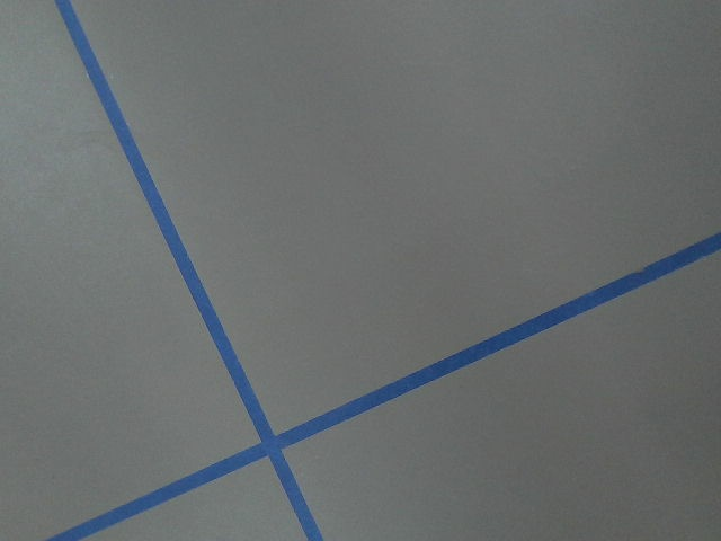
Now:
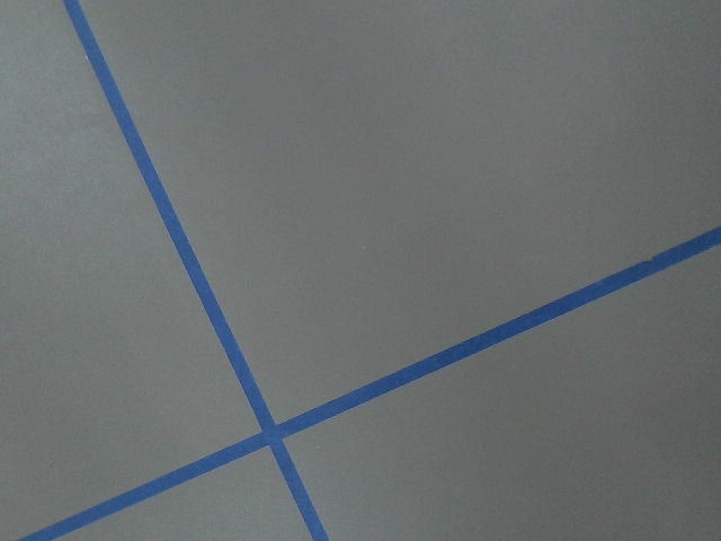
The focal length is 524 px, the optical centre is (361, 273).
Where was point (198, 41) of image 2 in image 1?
[197, 59]
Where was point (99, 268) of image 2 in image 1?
[100, 282]
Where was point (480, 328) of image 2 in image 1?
[476, 339]
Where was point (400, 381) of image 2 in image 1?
[397, 391]
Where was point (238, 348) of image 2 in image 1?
[237, 360]
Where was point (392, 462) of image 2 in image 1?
[390, 472]
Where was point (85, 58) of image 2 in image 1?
[85, 76]
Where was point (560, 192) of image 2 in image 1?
[553, 204]
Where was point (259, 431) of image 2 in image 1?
[258, 441]
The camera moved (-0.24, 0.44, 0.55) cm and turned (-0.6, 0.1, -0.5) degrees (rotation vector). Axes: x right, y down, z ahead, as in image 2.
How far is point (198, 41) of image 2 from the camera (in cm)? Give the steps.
Match in image 1: (197, 59)
Lens distortion: small
Corrected for the turn = (197, 59) rotated by (0.6, -0.1, 0.5) degrees = (197, 51)
Parallax in y = 51 − 41 = 10 px
Pixels from centre = 51 − 273 = -222 px
Depth = (focal length × move down − pixels from centre × move ahead) ÷ parallax = (524 × 0.44 − (-222) × 0.55) ÷ 10 = (230.56 − (-122.1)) ÷ 10 = 352.66 ÷ 10 = 35.3 cm
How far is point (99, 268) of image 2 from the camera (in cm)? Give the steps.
Match in image 1: (100, 282)
Lens distortion: small
Corrected for the turn = (100, 282) rotated by (0.6, -0.1, 0.5) degrees = (99, 274)
Parallax in y = 274 − 268 = 6 px, too small to triangulate
Depth by eye ≈ 36.1 cm
